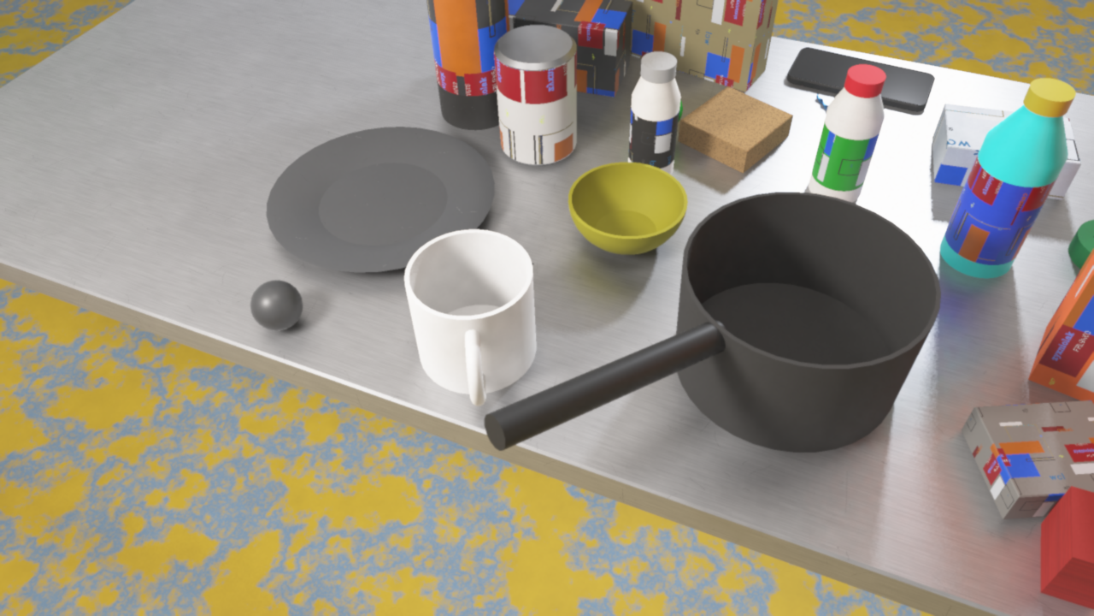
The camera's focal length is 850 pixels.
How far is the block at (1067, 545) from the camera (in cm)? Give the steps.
Real size ~ 6.4 cm
Edge pixels: (1067, 491), (1067, 601)
Size in pixels = 601 - 491 = 110 px
Distance = focal length * real size / size in pixels = 850 * 6.4 / 110 = 49.5 cm
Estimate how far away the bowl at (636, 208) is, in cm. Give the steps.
Real size ~ 10.0 cm
Edge pixels: (569, 208), (686, 208)
Size in pixels = 686 - 569 = 117 px
Distance = focal length * real size / size in pixels = 850 * 10.0 / 117 = 72.6 cm
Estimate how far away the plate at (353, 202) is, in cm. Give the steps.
Real size ~ 20.3 cm
Edge pixels: (266, 216), (493, 182)
Size in pixels = sqrt((493 - 266)**2 + (216 - 182)**2) = 230 px
Distance = focal length * real size / size in pixels = 850 * 20.3 / 230 = 75.0 cm
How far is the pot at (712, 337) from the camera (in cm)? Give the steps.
Real size ~ 15.2 cm
Edge pixels: (712, 421), (713, 212)
Size in pixels = sqrt((713 - 712)**2 + (421 - 212)**2) = 209 px
Distance = focal length * real size / size in pixels = 850 * 15.2 / 209 = 61.8 cm
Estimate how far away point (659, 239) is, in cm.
69.6
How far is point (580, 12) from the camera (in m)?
0.869
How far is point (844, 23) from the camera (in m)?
2.384
